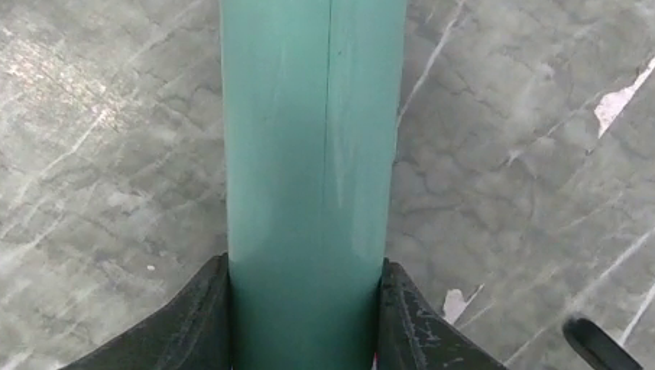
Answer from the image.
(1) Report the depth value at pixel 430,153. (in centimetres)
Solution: 16.8cm
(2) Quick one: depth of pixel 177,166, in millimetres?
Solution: 154mm
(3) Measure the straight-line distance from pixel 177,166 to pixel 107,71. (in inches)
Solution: 1.1in
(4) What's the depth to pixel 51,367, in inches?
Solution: 6.1in
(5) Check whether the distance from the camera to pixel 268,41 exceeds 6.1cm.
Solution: yes
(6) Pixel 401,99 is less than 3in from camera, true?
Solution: no
